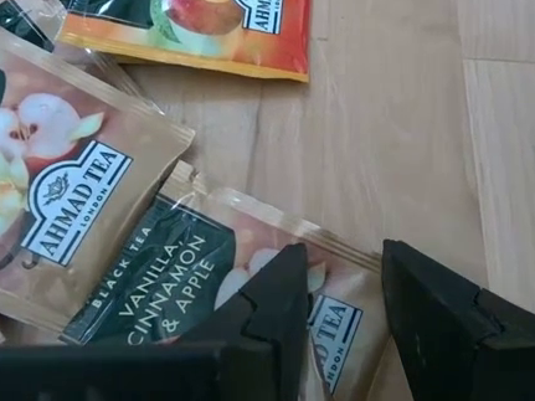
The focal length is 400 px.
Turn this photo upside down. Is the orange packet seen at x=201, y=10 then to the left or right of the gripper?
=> right
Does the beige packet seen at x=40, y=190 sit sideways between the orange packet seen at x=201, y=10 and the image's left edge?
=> yes
